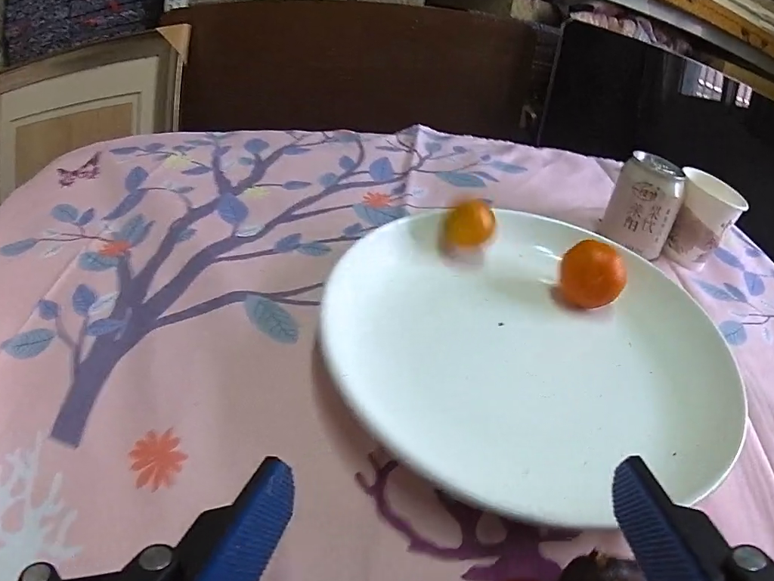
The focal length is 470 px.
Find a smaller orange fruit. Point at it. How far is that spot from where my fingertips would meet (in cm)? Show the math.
Where the fingertips would meet: pixel (450, 463), depth ≈ 13.1 cm
Smaller orange fruit: pixel (469, 225), depth ≈ 32.3 cm
Forward = object depth - fingertip depth = 32.3 - 13.1 = 19.2 cm
Right of the fingertips ≈ 1.2 cm
Down from the fingertips ≈ -11.8 cm
Distance = √(forward² + right² + down²) = √(19.2² + 1.2² + (-11.8)²) = 22.6 cm
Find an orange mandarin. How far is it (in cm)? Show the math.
Pixel: (593, 274)
Edges: (588, 310), (597, 240)
Span in the image = √((597 - 588)² + (310 - 240)²) = 71 px
Real span ≈ 5.0 cm
Depth = focal length × real span / span in the image = 470 × 5.0 / 71 = 33.1 cm
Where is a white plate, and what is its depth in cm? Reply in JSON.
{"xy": [520, 419], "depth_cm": 24.2}
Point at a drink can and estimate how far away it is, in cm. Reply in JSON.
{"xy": [645, 207], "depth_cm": 37.6}
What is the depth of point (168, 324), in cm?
24.6
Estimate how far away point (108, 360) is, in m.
0.218
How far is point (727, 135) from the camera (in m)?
1.039
